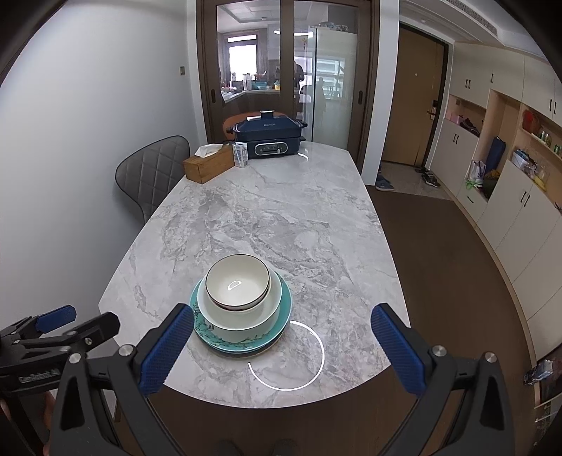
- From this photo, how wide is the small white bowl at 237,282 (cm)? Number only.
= 11.9
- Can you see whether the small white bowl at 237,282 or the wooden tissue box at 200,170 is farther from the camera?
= wooden tissue box
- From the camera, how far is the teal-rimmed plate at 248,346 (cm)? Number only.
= 36.7
